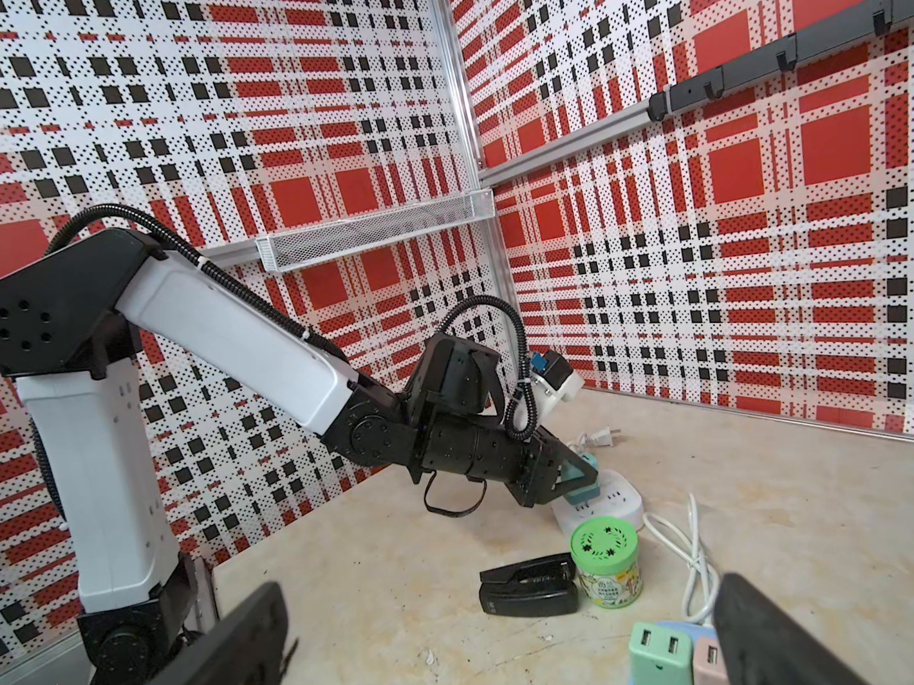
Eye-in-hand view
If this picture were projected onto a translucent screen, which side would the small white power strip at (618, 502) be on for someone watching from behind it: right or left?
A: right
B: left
B

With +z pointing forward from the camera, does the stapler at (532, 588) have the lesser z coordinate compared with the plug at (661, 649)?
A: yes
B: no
B

